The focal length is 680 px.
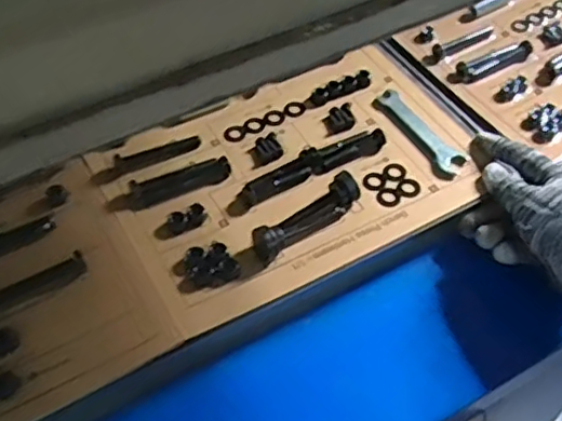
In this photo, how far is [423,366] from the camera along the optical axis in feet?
1.650

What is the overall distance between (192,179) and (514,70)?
14.24 inches

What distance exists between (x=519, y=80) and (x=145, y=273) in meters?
0.425

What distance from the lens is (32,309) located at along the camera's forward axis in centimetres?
50.7

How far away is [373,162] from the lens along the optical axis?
59.4cm

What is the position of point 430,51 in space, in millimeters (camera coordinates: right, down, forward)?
(161, -172, 726)

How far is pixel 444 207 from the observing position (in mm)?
558

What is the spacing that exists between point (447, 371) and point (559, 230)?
133mm

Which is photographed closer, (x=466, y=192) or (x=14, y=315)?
(x=14, y=315)

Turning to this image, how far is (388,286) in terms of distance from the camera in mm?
532

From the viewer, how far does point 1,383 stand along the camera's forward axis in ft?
1.540

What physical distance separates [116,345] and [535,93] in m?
0.480

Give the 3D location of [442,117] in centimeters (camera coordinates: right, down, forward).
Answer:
(15.2, -8.8, 63.3)

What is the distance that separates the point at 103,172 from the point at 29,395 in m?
0.207

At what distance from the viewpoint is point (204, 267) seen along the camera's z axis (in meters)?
0.517

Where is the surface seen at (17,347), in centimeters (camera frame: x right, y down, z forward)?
(-18.7, 9.7, 48.8)

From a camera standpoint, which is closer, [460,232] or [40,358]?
[40,358]

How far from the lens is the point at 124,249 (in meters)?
0.535

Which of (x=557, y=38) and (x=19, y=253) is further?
(x=557, y=38)

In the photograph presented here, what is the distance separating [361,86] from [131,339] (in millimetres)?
331

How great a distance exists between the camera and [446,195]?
0.568 meters

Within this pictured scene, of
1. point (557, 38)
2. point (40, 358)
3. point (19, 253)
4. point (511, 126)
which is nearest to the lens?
point (40, 358)

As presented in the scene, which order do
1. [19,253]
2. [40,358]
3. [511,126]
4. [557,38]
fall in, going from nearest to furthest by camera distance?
1. [40,358]
2. [19,253]
3. [511,126]
4. [557,38]
